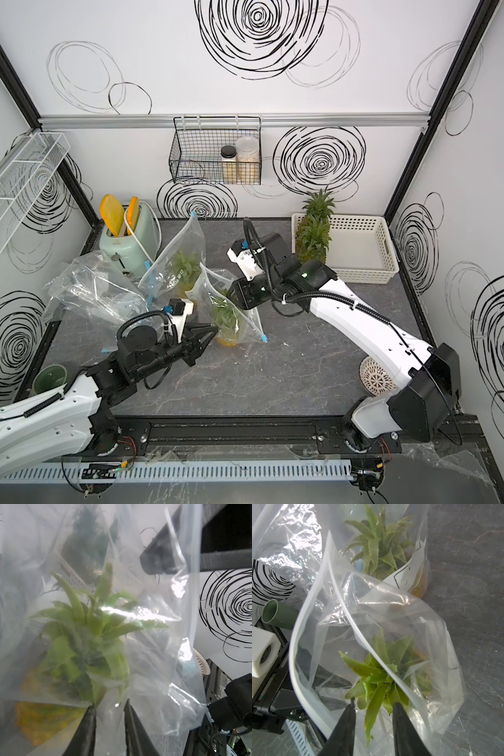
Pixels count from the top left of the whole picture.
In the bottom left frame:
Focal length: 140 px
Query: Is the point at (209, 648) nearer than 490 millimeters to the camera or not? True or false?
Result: false
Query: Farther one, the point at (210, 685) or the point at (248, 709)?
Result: point at (210, 685)
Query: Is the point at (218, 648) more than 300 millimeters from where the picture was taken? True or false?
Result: true
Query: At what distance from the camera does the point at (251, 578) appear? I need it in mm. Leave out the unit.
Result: 549
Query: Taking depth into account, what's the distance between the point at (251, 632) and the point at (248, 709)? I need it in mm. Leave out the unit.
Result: 368
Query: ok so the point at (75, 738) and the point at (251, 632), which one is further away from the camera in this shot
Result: point at (251, 632)
